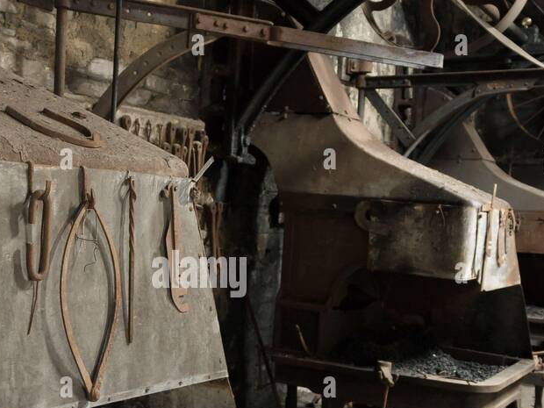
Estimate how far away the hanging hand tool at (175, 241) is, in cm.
229.7
